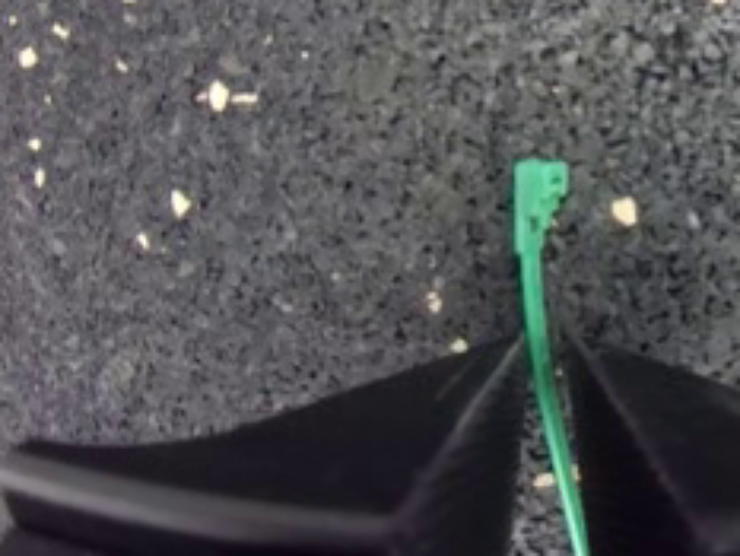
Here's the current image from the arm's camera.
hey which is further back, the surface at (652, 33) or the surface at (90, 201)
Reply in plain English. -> Of the surface at (652, 33) and the surface at (90, 201), the one sitting further away is the surface at (90, 201).
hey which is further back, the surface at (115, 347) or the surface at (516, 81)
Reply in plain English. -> Of the surface at (115, 347) and the surface at (516, 81), the one sitting further away is the surface at (115, 347).
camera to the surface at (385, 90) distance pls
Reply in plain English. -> From the lens, the surface at (385, 90) is about 0.120 m away.
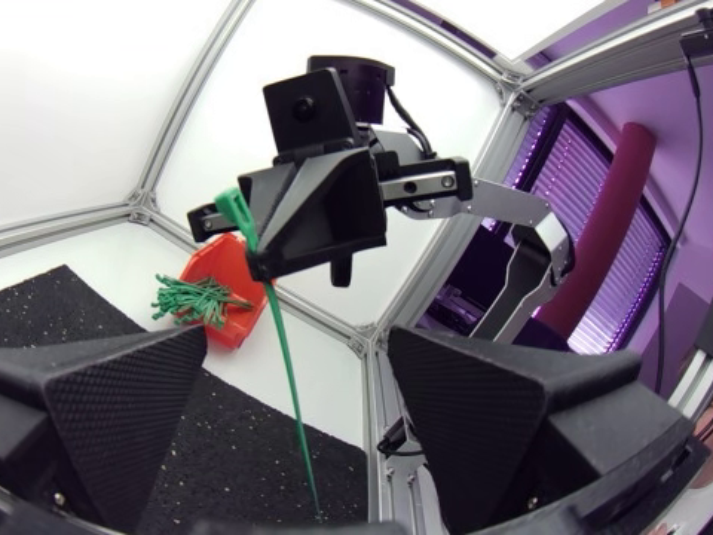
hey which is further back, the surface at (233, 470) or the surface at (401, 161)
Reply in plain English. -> Of the surface at (233, 470) and the surface at (401, 161), the one sitting further away is the surface at (233, 470).
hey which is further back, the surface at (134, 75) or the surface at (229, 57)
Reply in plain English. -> Of the surface at (134, 75) and the surface at (229, 57), the one sitting further away is the surface at (229, 57).
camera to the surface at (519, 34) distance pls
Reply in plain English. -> From the lens, the surface at (519, 34) is about 0.501 m away.
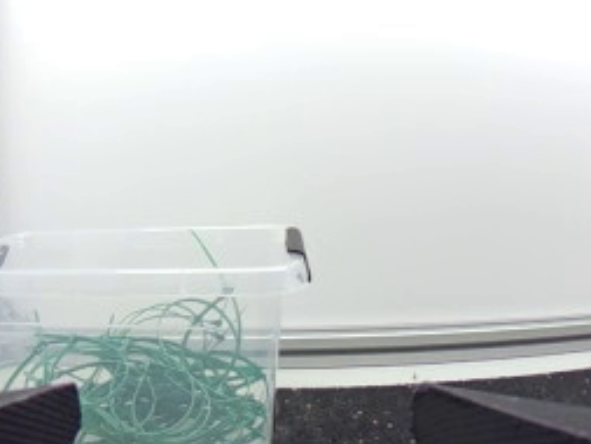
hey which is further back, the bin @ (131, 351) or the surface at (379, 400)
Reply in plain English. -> Of the bin @ (131, 351) and the surface at (379, 400), the one sitting further away is the surface at (379, 400).
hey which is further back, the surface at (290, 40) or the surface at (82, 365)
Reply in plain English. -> Of the surface at (290, 40) and the surface at (82, 365), the one sitting further away is the surface at (290, 40).
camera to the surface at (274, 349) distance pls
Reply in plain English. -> From the lens, the surface at (274, 349) is about 0.323 m away.
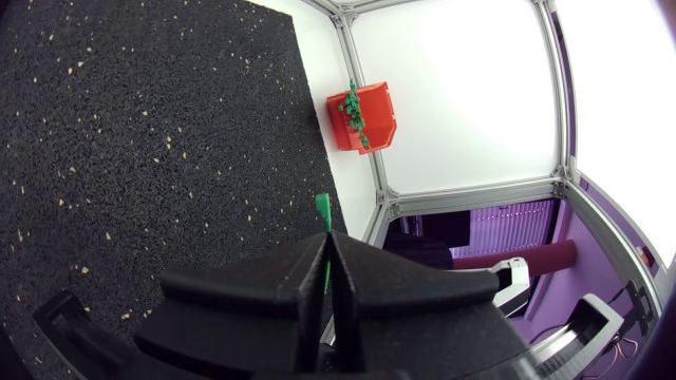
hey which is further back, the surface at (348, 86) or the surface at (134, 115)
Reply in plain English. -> Of the surface at (348, 86) and the surface at (134, 115), the one sitting further away is the surface at (348, 86).
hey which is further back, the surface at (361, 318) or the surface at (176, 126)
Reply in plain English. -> Of the surface at (361, 318) and the surface at (176, 126), the one sitting further away is the surface at (176, 126).
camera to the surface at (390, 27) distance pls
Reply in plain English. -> From the lens, the surface at (390, 27) is about 0.676 m away.
